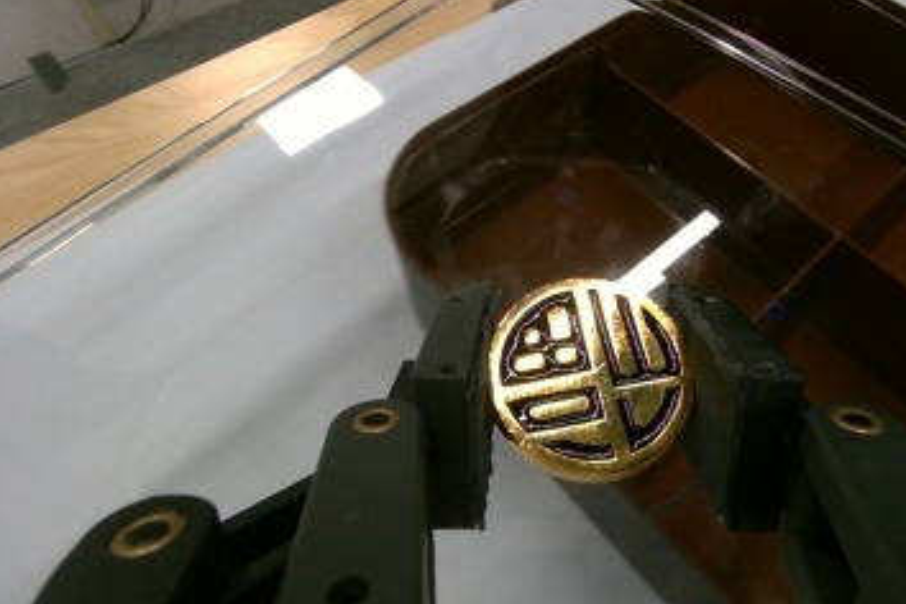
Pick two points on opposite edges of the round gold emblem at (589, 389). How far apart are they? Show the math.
Real span ≈ 3.3 cm
Edge pixels: (589, 280), (589, 479)
Span in pixels = 479 − 280 = 199 px
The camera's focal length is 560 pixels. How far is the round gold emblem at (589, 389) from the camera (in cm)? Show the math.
Distance from the camera = focal length × real span / span in pixels = 560 × 3.3 / 199 = 9.3 cm
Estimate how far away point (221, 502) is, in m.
0.201
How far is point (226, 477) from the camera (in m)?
0.206
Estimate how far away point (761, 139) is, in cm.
28.7
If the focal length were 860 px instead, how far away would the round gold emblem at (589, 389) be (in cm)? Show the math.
Distance from the camera = focal length × real span / span in pixels = 860 × 3.3 / 199 = 14.3 cm
